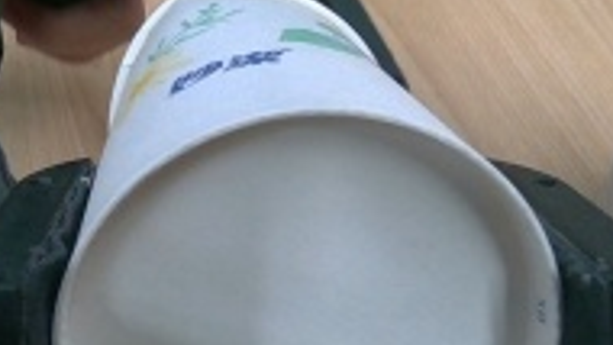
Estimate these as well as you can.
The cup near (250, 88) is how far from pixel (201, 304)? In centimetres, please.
It comes to 2.4 centimetres.
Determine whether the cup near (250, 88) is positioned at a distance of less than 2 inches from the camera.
No.
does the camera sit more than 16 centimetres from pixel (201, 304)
No.
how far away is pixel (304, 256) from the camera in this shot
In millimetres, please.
Roughly 75 millimetres from the viewpoint.
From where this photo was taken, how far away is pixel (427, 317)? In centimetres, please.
It's 7.9 centimetres away.
